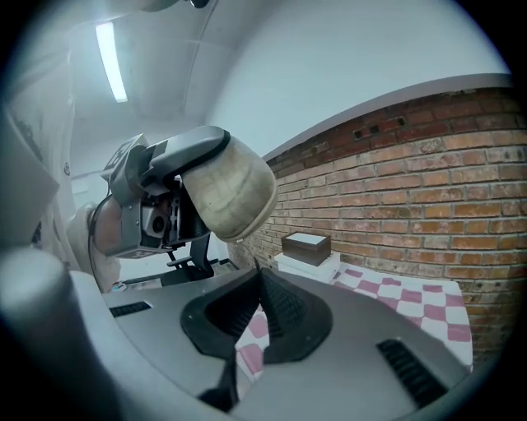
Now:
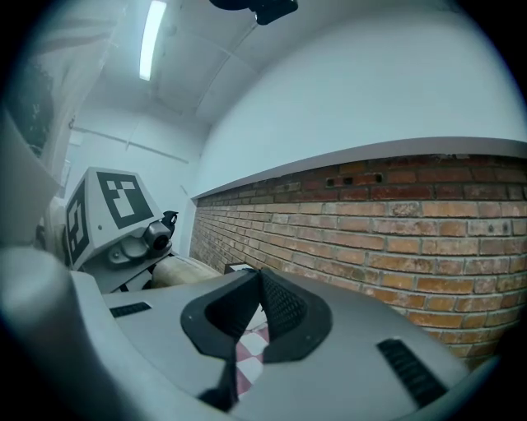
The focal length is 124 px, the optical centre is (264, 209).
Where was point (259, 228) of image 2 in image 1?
[297, 197]
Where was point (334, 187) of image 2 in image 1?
[363, 137]
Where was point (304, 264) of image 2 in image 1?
[353, 216]
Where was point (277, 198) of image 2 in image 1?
[308, 163]
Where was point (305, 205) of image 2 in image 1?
[338, 161]
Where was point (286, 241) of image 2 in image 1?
[329, 200]
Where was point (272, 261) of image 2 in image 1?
[320, 223]
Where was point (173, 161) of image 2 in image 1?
hidden
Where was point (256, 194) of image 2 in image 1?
[283, 166]
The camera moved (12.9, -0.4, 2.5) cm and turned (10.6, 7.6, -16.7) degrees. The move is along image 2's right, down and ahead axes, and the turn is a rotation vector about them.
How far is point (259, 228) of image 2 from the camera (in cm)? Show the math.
In image 1: (297, 197)
Lens distortion: small
With the camera's turn undone = (297, 197) rotated by (-10.6, -7.6, 16.7) degrees = (279, 227)
Shift in x = 279 - 259 = 20 px
Pixels from centre = 279 - 264 = 15 px
Depth = (focal length * move right - pixels from centre * move ahead) / shift = (124 * 12.9 - 15 * 2.5) / 20 = (1599.6 - 37.5) / 20 = 1562.1 / 20 = 78.1 cm
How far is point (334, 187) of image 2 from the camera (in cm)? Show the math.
In image 1: (363, 137)
Lens distortion: too large to triangulate
Estimated depth: about 48.2 cm
